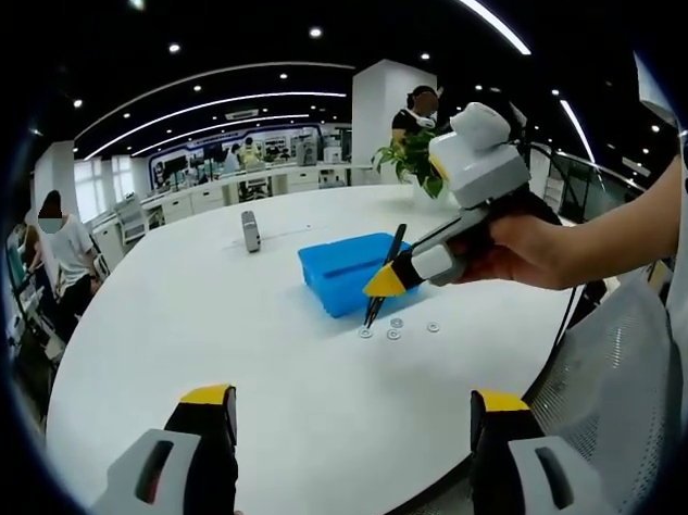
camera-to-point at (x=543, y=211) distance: 13.8 centimeters
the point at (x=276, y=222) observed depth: 66.4 centimeters
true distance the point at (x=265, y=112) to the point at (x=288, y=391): 554.2 centimeters
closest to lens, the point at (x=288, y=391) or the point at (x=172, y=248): the point at (x=288, y=391)
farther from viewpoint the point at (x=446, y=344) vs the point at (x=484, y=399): the point at (x=446, y=344)
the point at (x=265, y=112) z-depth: 419.9 centimeters
